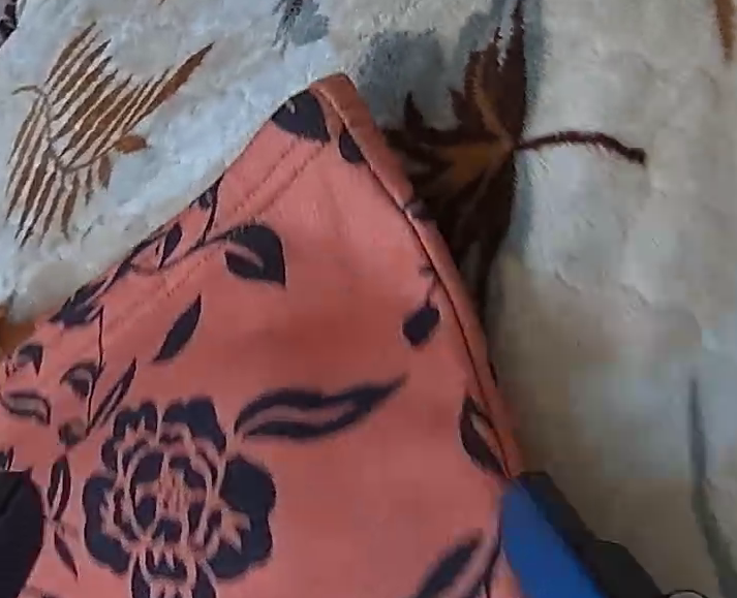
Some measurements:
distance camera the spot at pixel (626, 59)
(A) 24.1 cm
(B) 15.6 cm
B

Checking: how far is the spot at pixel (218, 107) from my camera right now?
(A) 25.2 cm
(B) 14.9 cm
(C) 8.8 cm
A

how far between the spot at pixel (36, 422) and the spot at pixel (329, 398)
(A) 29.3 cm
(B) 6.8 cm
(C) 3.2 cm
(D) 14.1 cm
D

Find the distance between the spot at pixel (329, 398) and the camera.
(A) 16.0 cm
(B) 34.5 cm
A

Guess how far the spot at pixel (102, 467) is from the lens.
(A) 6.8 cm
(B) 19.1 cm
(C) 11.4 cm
B

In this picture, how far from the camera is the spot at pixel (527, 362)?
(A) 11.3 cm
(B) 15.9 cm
B

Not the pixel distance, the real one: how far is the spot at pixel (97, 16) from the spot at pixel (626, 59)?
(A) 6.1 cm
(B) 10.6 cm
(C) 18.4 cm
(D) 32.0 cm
D

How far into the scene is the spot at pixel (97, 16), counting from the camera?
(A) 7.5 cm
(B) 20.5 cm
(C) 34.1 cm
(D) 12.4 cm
C

